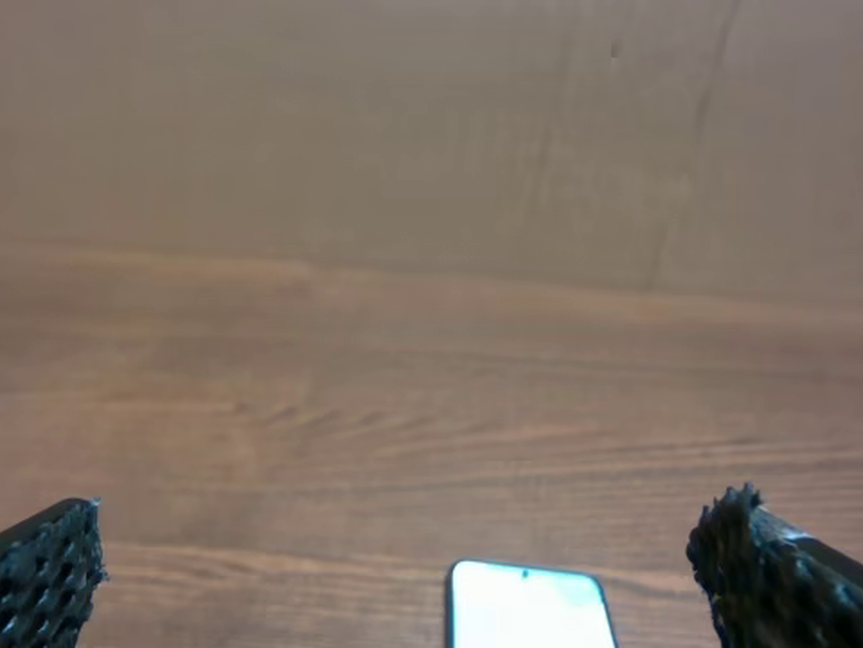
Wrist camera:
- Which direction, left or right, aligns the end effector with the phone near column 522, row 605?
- right
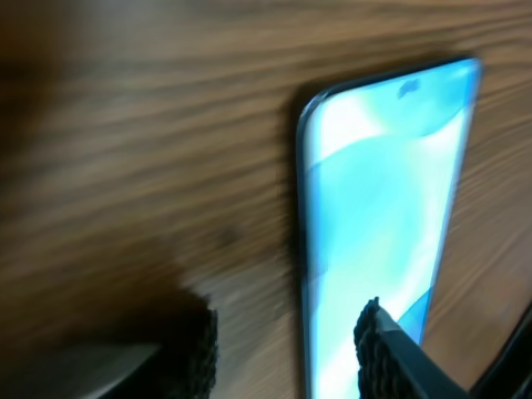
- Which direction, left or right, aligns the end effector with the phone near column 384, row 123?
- right
